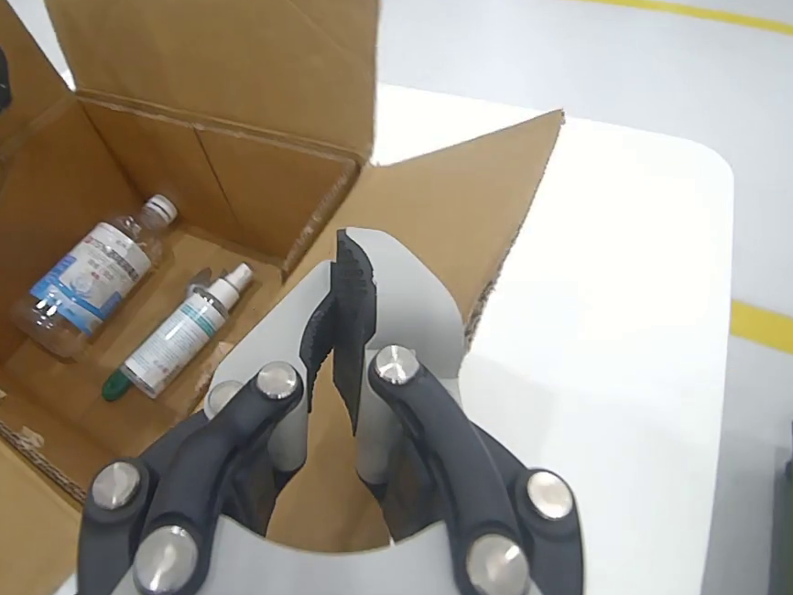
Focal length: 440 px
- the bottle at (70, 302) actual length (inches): 7.0
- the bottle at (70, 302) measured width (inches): 2.5
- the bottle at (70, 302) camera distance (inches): 15.3
